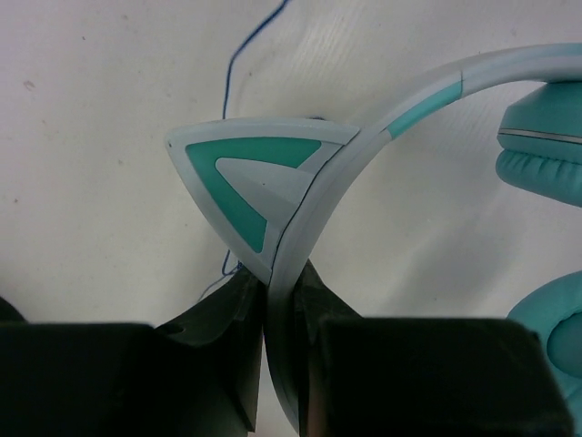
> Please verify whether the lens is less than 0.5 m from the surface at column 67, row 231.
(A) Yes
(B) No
(A)
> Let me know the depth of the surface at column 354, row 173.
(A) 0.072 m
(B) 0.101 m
(B)
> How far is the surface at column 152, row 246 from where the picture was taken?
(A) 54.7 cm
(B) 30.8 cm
(B)
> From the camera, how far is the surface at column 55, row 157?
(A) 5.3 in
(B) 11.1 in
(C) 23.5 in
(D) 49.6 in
(B)
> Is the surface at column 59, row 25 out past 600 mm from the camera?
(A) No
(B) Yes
(A)
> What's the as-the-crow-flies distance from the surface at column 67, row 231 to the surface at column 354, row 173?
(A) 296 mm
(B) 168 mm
(A)
